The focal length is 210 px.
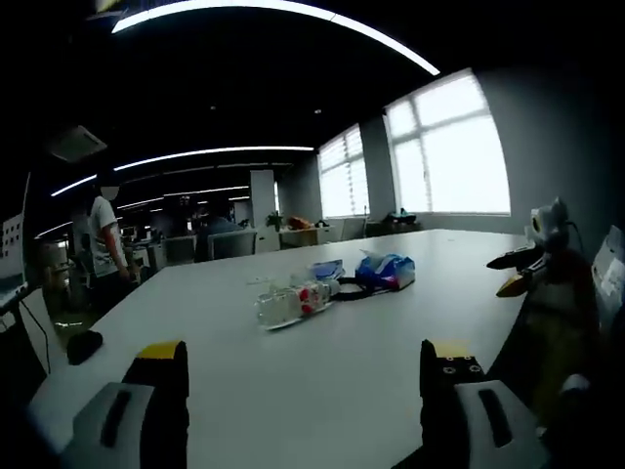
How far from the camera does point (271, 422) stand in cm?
13.9

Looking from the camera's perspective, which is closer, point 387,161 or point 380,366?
point 380,366

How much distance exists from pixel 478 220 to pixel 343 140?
315.7cm

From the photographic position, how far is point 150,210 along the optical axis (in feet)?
9.293

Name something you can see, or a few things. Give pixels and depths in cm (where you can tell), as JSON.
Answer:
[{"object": "clear plastic bottle", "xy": [289, 304]}, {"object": "coiled black cable", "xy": [348, 289]}, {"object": "blue tissue pack", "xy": [387, 271], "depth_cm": 46.4}, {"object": "white table", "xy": [322, 361], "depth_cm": 23.5}]

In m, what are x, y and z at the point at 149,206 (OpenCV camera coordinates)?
(-2.835, -0.744, 2.821)

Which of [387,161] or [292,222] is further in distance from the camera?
[292,222]

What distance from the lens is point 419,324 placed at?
0.281 metres

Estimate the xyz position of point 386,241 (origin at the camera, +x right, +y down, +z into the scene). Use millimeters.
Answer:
(471, -41, 1213)

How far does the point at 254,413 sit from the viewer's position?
0.150m

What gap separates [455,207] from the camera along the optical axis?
1966mm

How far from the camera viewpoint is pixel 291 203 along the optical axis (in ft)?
21.136

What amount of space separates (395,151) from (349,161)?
49.21 inches

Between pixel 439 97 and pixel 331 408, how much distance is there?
3072 mm

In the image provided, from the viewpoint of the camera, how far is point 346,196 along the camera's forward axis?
4.097 m

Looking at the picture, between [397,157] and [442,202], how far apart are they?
1023 mm

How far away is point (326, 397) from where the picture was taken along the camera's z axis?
0.564ft

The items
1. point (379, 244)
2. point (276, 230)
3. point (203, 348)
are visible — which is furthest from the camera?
point (276, 230)
